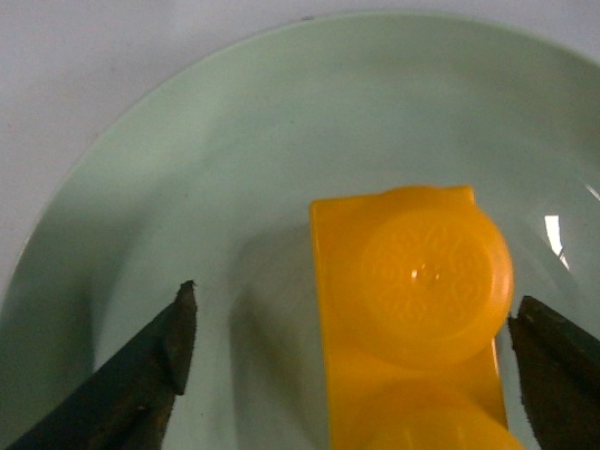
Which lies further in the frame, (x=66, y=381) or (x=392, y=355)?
(x=66, y=381)

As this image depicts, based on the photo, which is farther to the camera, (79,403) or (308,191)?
(308,191)

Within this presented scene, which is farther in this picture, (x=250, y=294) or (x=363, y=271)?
(x=250, y=294)

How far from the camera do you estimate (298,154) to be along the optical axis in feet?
0.391

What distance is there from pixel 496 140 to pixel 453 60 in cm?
2.4

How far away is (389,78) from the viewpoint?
0.115m

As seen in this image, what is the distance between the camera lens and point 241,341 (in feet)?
0.376

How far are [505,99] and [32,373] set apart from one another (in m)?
0.130

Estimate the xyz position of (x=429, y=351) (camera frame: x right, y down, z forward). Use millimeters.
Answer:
(20, 19, 69)

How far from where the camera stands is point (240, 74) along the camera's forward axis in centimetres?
10.9

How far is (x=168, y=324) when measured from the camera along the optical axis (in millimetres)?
86

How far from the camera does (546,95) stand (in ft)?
0.355

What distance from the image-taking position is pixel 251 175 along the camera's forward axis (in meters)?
0.119

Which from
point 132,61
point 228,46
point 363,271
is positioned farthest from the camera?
point 132,61

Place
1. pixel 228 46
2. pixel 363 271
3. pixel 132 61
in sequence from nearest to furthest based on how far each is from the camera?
pixel 363 271 → pixel 228 46 → pixel 132 61

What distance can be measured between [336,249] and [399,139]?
56mm

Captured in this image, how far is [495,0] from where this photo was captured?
12.9 centimetres

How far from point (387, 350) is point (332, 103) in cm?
7.0

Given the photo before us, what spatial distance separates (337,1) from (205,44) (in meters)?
0.041

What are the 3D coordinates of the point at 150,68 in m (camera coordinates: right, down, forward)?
(-0.043, -0.045, 0.129)

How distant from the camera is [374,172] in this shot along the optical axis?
119mm

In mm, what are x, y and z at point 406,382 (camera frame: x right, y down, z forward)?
(19, 28, 78)

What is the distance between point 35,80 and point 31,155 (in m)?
0.023
